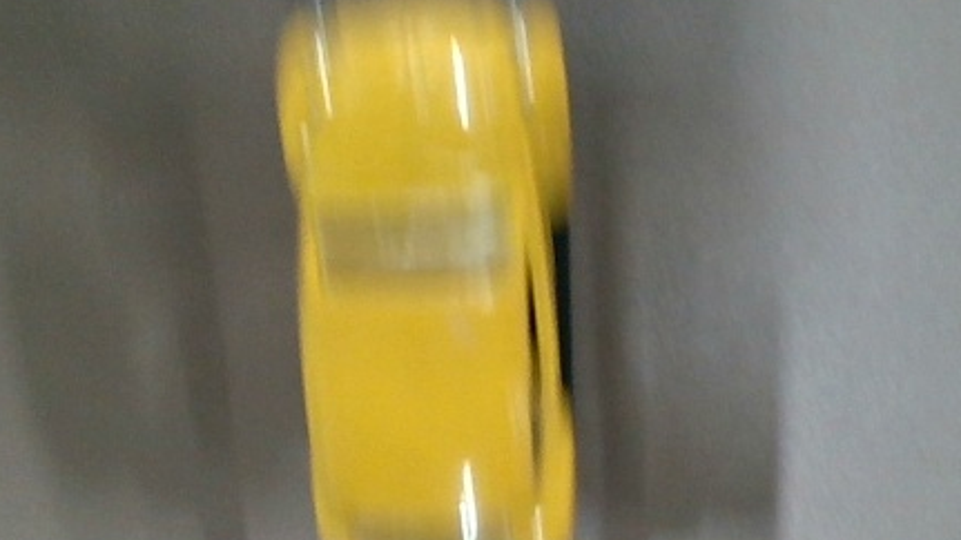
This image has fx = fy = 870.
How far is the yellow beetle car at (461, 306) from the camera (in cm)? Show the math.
True size ~ 3.9 cm
Edge pixels: (301, 321), (559, 297)
Size in the image = sqrt((559 - 301)**2 + (321 - 297)**2) = 259 px
Distance = focal length * true size / size in the image = 870 * 3.9 / 259 = 13.1 cm
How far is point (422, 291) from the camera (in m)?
0.126
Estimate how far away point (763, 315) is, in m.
0.151
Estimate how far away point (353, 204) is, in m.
0.125
